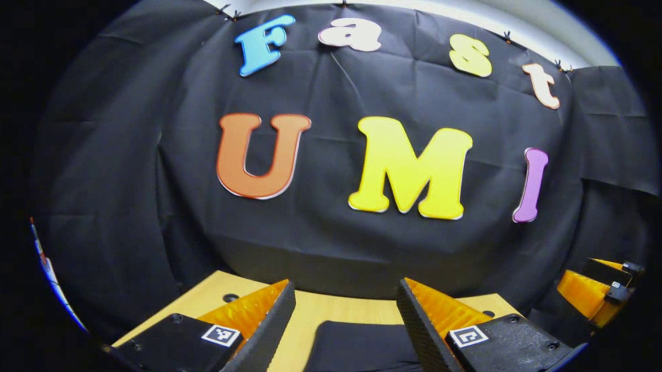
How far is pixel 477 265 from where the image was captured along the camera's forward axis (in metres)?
0.49

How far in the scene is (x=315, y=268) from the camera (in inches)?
20.43

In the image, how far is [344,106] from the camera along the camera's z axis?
1.579 ft

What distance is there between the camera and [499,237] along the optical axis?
46.9 centimetres

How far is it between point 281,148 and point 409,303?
0.47m

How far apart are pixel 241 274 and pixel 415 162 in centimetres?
60.7

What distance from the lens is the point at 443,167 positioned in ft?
1.51

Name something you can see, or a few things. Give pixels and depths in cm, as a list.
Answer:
- jeans [361,351]: 31.6 cm

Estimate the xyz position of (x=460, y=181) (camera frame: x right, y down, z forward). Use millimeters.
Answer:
(319, -18, 460)

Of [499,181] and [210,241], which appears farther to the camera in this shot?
[210,241]

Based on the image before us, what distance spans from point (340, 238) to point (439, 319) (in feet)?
1.45

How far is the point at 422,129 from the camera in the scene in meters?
0.46

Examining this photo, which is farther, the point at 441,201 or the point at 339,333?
the point at 441,201

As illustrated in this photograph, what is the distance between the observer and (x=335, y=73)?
483 millimetres

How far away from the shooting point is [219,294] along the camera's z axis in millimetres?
488

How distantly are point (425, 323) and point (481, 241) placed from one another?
0.57m

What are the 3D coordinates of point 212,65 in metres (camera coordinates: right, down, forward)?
(-0.420, -0.472, 0.535)

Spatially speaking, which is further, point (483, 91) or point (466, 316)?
point (483, 91)
